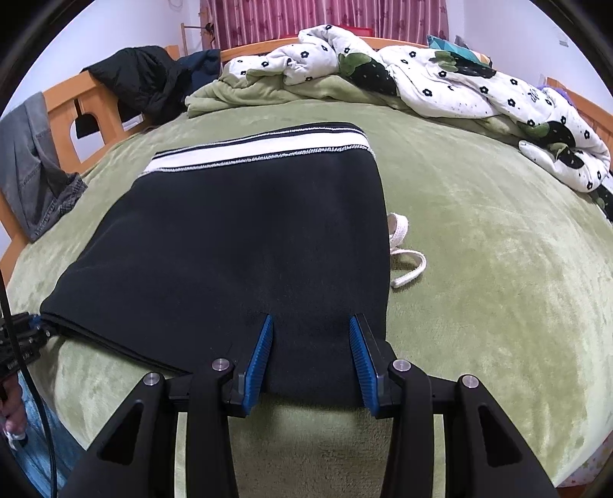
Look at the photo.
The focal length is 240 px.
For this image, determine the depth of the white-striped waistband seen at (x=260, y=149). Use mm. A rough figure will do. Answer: about 208 mm
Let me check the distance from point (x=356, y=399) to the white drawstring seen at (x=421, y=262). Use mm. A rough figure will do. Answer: about 114 mm
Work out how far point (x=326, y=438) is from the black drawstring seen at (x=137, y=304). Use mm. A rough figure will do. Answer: not in this picture
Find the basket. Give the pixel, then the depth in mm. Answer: not visible
